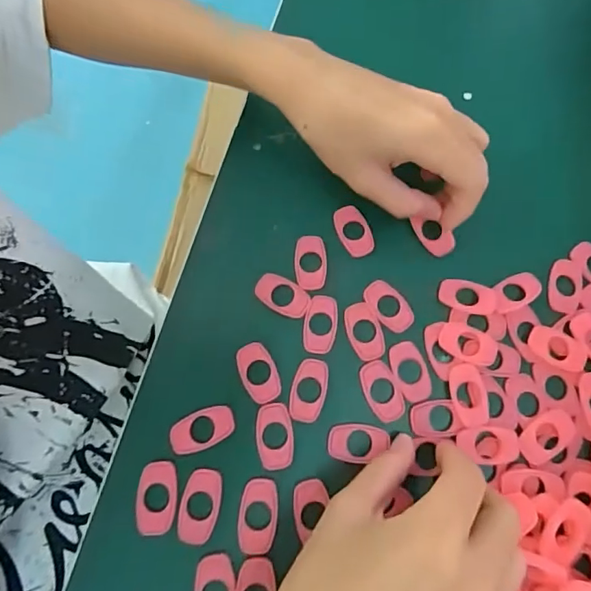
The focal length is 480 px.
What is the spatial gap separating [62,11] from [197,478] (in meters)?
0.289

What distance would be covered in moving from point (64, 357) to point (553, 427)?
320 millimetres

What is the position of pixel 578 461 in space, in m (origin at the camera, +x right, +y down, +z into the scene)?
(0.152, 0.088, 0.254)

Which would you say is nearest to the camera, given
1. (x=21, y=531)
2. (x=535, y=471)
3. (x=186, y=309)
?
(x=535, y=471)

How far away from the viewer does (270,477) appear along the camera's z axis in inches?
10.47

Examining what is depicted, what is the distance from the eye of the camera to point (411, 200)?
25.7 cm

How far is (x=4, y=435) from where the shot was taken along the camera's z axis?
362mm

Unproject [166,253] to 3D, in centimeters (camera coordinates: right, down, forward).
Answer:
(-17.7, -6.3, 70.3)

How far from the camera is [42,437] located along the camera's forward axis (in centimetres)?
36.5

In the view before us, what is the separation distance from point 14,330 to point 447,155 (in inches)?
11.39

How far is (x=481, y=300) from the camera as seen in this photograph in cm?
27.0

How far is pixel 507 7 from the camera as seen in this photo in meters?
0.452

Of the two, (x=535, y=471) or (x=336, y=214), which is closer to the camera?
(x=535, y=471)

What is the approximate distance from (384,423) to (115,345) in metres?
0.216

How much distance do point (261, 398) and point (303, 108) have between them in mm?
156

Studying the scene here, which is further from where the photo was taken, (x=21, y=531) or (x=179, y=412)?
(x=21, y=531)

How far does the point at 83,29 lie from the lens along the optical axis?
0.303 metres

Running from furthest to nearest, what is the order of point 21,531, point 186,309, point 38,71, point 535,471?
point 21,531
point 38,71
point 186,309
point 535,471

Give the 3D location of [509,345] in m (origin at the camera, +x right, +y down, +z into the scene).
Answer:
(0.124, 0.029, 0.269)

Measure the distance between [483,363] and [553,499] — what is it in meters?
0.072

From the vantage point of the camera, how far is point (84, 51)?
0.326 meters

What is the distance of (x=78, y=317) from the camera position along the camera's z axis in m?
0.350

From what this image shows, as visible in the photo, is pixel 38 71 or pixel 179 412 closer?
pixel 179 412
